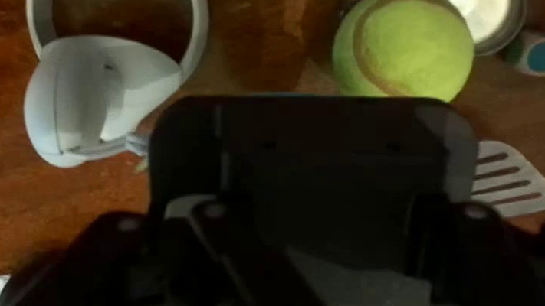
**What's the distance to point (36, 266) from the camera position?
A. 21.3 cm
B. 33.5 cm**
B.

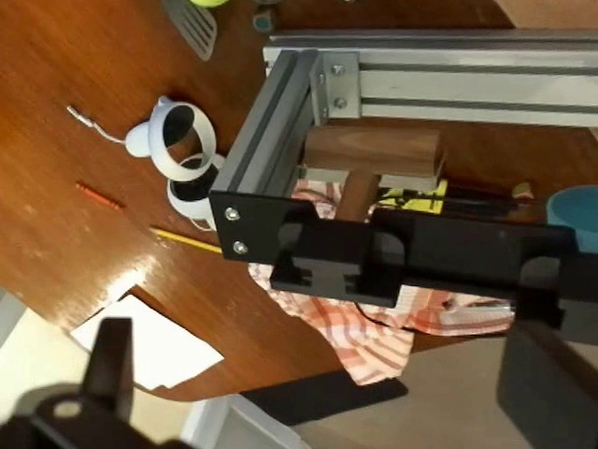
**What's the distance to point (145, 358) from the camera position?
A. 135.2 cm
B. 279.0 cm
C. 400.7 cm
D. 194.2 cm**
A.

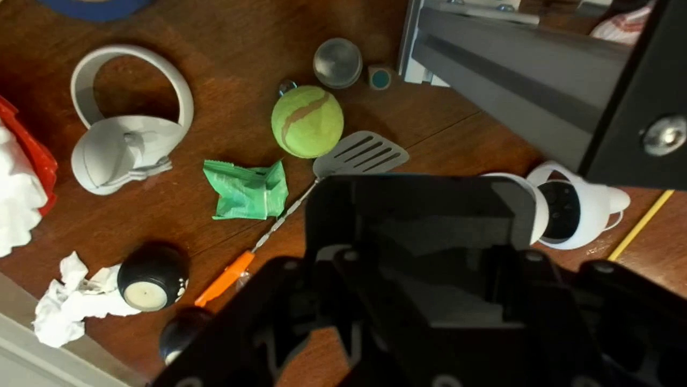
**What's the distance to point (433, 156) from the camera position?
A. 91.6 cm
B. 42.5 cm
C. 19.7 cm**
B.

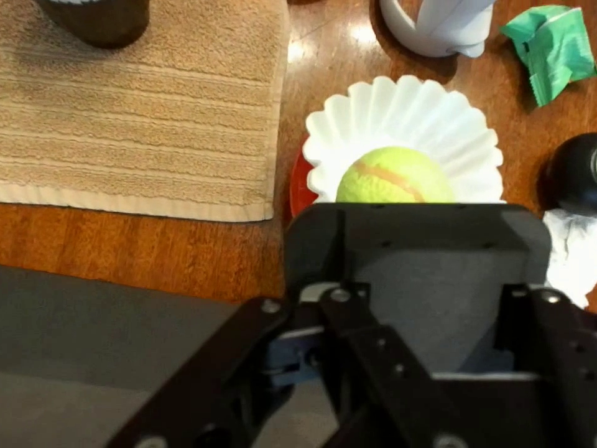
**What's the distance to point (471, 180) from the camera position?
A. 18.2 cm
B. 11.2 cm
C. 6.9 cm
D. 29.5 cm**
D.

